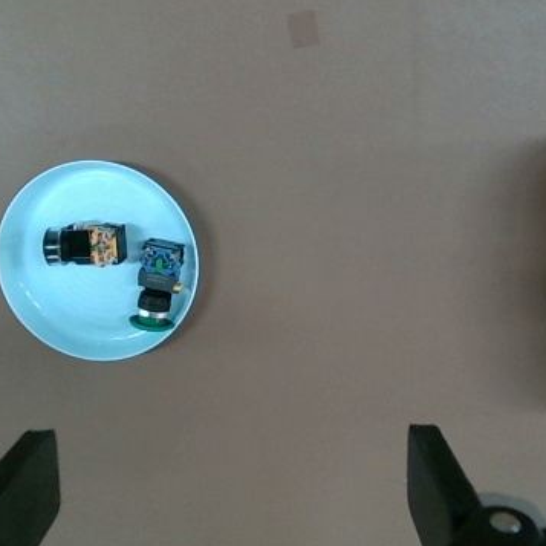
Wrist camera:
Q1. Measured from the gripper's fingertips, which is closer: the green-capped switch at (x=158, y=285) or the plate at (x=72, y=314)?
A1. green-capped switch

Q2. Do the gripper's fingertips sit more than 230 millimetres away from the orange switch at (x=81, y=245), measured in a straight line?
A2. yes

